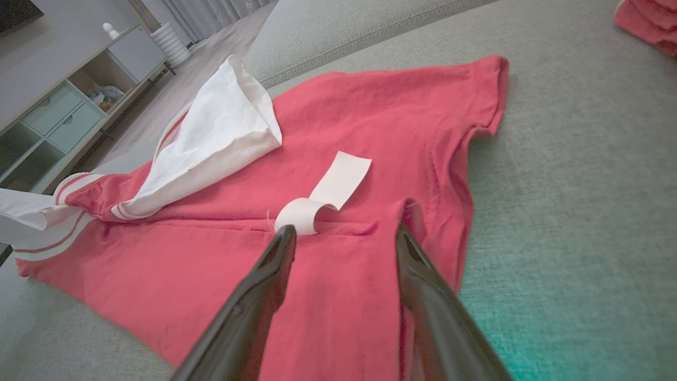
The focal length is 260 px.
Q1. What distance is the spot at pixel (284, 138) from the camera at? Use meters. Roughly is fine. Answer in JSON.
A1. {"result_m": 0.19}

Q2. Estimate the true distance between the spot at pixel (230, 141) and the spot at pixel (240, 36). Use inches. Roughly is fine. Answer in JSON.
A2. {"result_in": 112}

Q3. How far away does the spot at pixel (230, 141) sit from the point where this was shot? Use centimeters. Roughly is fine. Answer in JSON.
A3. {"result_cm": 18}

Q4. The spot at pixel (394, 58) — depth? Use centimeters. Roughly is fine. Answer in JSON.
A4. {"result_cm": 23}

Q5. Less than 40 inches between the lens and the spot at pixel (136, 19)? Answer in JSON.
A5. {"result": false}

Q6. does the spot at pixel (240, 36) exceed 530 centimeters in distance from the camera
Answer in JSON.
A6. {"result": false}

